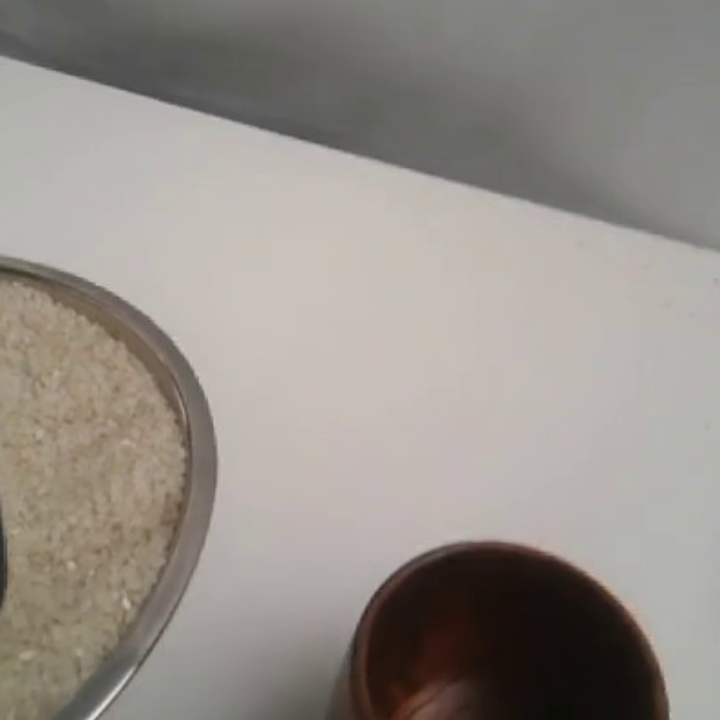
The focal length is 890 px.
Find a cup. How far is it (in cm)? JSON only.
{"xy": [498, 673], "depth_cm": 23.0}
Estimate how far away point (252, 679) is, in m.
0.263
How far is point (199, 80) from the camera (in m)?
0.580
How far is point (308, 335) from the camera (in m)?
0.381
